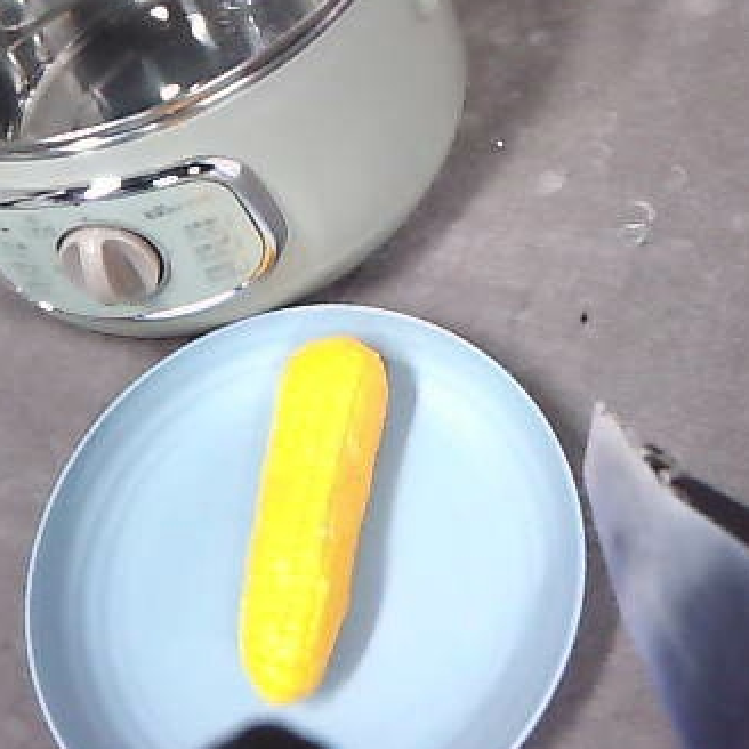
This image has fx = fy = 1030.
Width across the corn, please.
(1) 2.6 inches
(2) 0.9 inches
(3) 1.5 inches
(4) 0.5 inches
3
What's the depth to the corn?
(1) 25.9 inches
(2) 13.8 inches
2
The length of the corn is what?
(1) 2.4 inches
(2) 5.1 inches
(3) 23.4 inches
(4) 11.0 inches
2
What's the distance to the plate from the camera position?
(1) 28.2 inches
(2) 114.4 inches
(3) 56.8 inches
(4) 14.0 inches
4
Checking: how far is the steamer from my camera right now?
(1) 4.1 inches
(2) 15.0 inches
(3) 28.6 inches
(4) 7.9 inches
2
